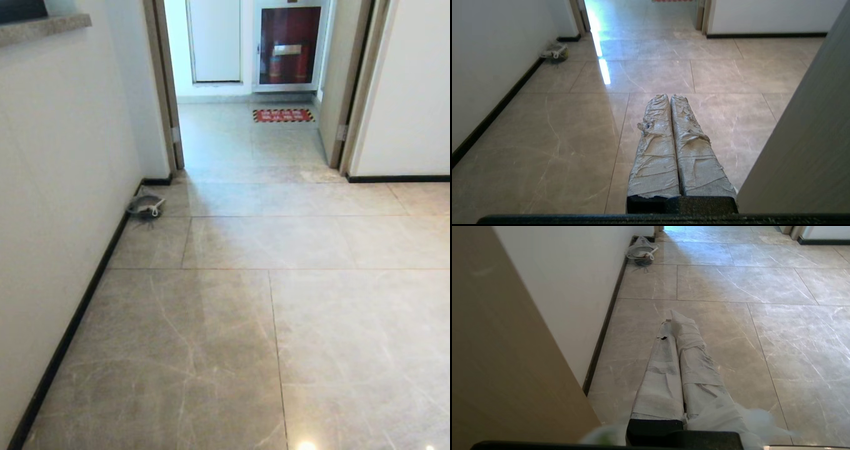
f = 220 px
Is the spot at column 618, row 375 in front of the spot at column 801, row 231, as seen from the camera?
A) Yes
B) No
A)
depth of the spot at column 839, row 282
A) 1110.7 cm
B) 273.9 cm
C) 136.0 cm
D) 551.6 cm
C)
Work out how far the spot at column 652, row 317 is from the camera's viewpoint.
A) 116.6 cm
B) 234.4 cm
C) 58.0 cm
A)
How far would I have to move to get from the spot at column 801, row 231 to the spot at column 652, row 317 in a straight line?
A) 151.9 cm
B) 225.2 cm
A)
